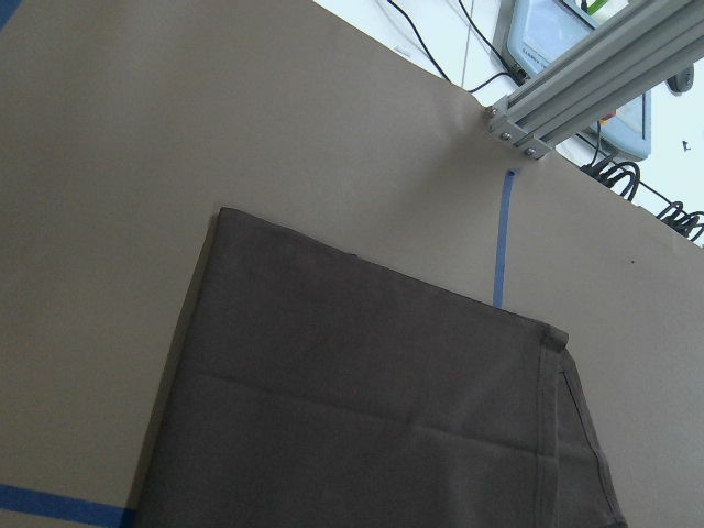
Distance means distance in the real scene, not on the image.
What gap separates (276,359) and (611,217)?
16.67 inches

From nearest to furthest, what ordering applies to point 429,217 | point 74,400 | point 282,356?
point 74,400, point 282,356, point 429,217

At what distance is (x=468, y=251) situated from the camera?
0.43 metres

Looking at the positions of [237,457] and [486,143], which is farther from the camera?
[486,143]

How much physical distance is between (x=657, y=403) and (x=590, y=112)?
0.950ft

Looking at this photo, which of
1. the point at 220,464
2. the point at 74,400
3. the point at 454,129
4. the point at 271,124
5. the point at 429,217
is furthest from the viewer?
the point at 454,129

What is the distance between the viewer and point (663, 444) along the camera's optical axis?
487 millimetres

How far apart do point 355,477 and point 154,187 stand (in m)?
0.22

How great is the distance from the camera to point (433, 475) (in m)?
0.35

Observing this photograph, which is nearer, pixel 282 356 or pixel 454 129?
pixel 282 356

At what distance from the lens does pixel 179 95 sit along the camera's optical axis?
0.34 m

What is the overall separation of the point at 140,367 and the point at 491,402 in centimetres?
25.6

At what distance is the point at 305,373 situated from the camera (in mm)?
326

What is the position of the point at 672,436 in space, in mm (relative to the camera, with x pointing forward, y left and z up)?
(498, -313, -165)

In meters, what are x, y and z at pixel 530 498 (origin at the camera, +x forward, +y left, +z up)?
(0.386, -0.135, -0.175)

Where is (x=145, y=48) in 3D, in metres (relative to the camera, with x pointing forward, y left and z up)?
(0.341, 0.138, 0.146)

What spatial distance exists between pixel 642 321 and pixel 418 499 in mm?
335

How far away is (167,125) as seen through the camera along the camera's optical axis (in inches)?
13.10

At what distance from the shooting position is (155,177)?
31.8 cm

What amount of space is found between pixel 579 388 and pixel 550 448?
67 mm

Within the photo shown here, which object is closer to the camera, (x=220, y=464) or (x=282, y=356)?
(x=220, y=464)

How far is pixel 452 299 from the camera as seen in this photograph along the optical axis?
1.339ft

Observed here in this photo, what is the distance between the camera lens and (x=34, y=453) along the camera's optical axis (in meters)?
0.25
